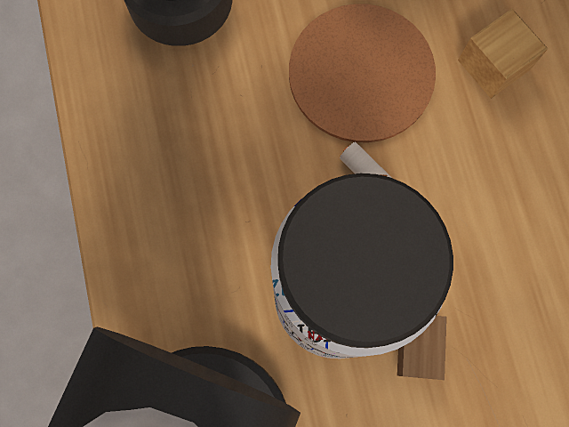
[request] what is distance of the coaster at column 362, row 73 to the camera
Options: 875 mm | 435 mm
[reply] 435 mm
[request] From where this photo was taken, how far away is pixel column 442, row 296?
Options: 257 mm | 76 mm | 140 mm | 471 mm
[reply] 257 mm
[request] am i right that the jar at column 360, row 267 is further from camera than pixel column 403, row 100
Options: No | Yes
[reply] No
